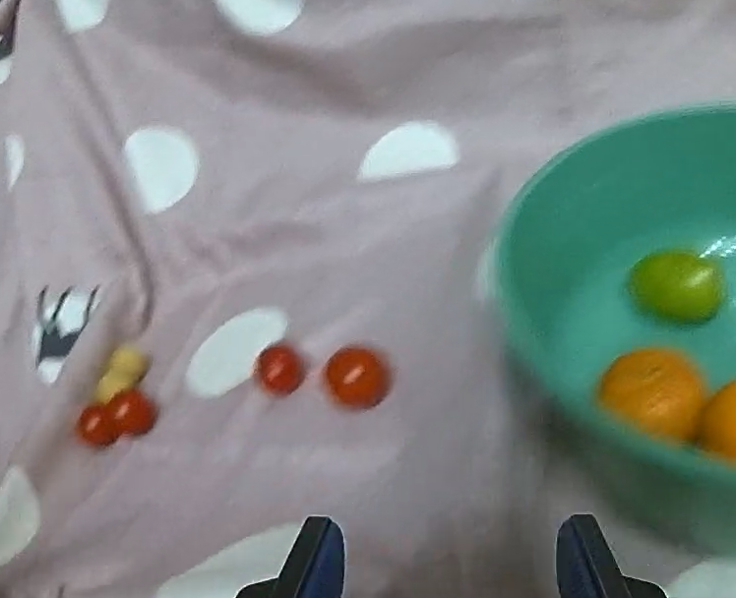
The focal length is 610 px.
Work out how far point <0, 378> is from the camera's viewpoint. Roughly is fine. Roughly 0.42 metres.
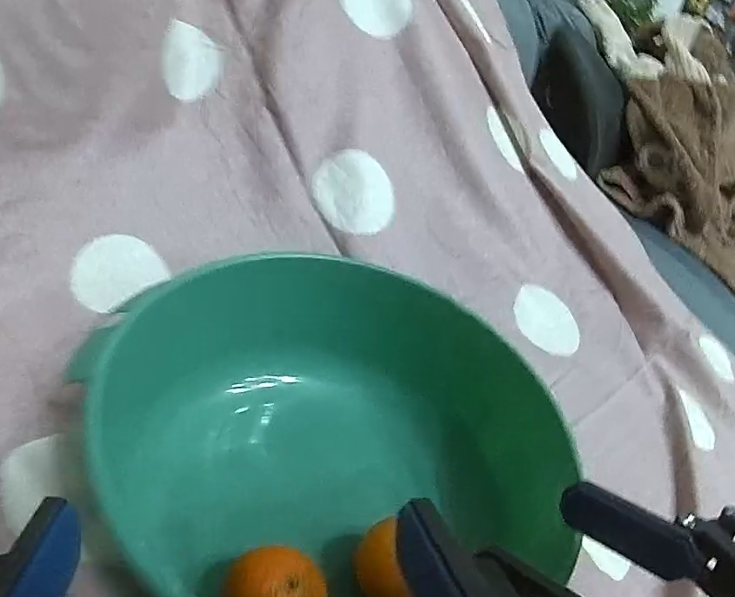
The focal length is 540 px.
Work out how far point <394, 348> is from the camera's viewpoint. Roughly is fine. Roughly 0.30 metres.
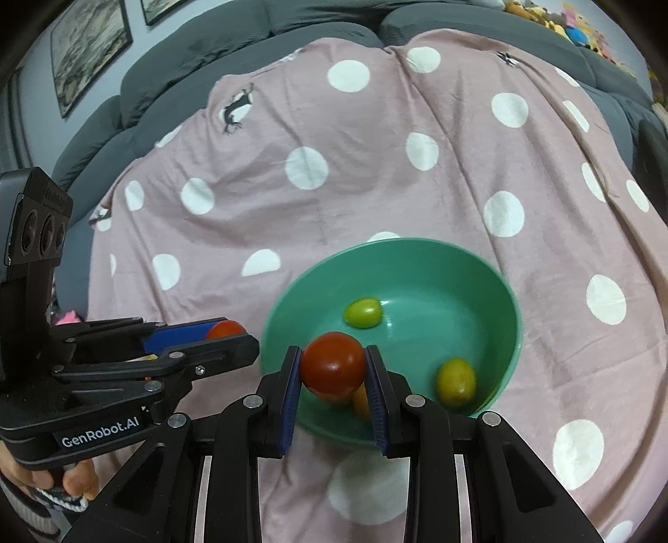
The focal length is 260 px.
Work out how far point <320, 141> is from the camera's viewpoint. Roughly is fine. Roughly 0.36 metres.
